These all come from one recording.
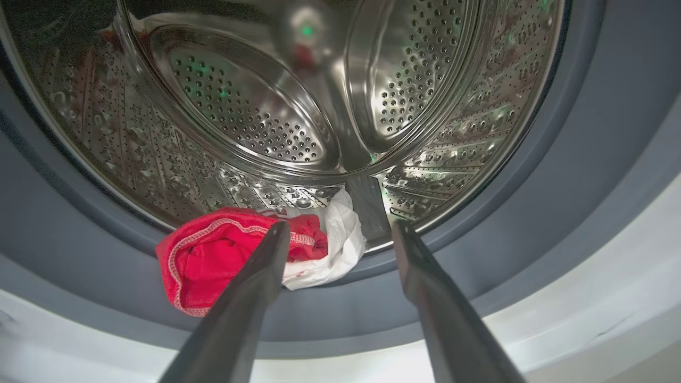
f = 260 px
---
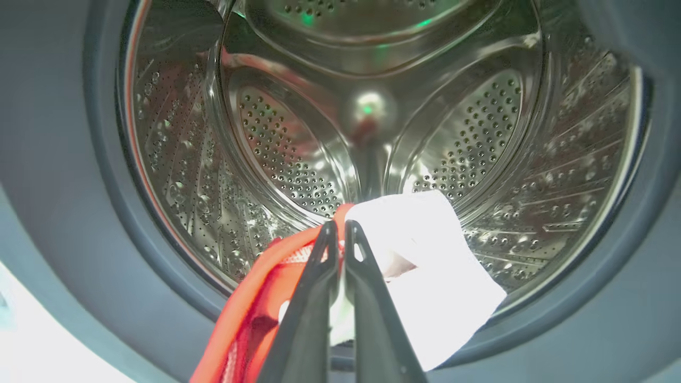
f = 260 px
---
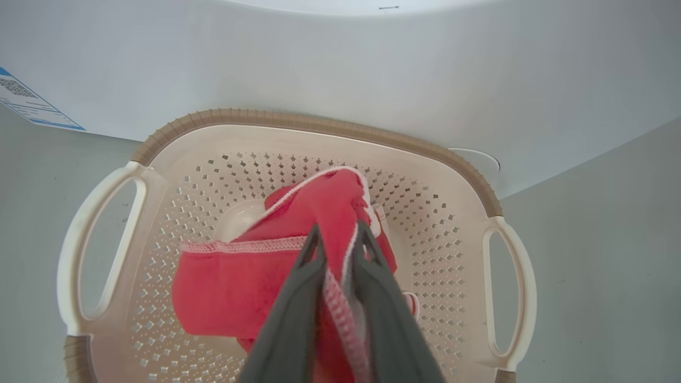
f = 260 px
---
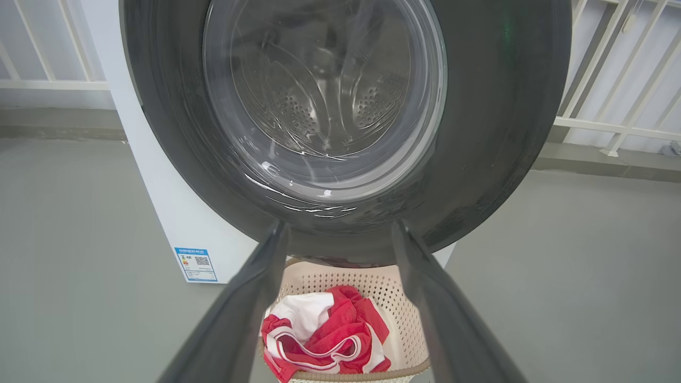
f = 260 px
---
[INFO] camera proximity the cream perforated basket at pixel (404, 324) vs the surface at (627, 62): the cream perforated basket at pixel (404, 324)
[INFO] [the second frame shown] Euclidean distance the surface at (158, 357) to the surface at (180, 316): 1.1 inches
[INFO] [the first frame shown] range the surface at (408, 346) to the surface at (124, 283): 8.6 inches
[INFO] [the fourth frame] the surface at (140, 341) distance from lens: 20.1 inches
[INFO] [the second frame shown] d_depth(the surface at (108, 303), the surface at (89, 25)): 1.0 inches
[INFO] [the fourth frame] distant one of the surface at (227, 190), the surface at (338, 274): the surface at (338, 274)
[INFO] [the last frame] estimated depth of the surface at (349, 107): 17.1 inches
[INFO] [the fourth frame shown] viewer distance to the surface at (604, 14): 45.2 inches
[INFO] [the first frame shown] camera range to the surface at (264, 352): 7.8 inches
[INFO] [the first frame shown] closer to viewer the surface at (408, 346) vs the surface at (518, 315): the surface at (518, 315)
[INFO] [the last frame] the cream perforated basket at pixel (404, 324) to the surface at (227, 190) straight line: 17.2 inches
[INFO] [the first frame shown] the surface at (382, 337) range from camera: 7.5 inches
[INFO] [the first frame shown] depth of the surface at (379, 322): 7.6 inches
